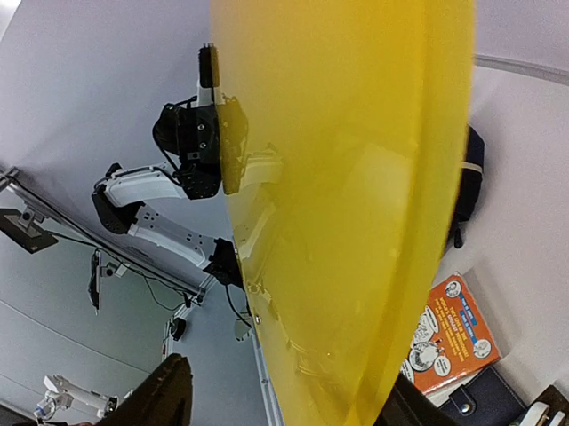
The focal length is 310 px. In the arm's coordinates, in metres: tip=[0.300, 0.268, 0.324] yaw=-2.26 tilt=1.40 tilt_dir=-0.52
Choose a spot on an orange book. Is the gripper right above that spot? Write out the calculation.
Orange book: at (453, 343)
Spot straight below the gripper: (485, 408)
Gap right in the picture ~ -0.012 m
Gap up in the picture ~ 0.091 m
Picture right, in the arm's axes = (cos(yaw), sin(yaw)) = (cos(-2.26), sin(-2.26)) = (-0.636, -0.772)
Picture up, in the arm's axes = (-sin(yaw), cos(yaw)) = (0.772, -0.636)
Move = gap right * picture right + gap up * picture up = -0.012 * (-0.636, -0.772) + 0.091 * (0.772, -0.636) = (0.078, -0.049) m
Goal = tip + move = (0.300, 0.268) + (0.078, -0.049) = (0.378, 0.219) m
Length of the move = sqrt(0.078**2 + (-0.049)**2) = 0.092 m
Lined up (within 0.02 m)? 0.092 >= 0.02, so no
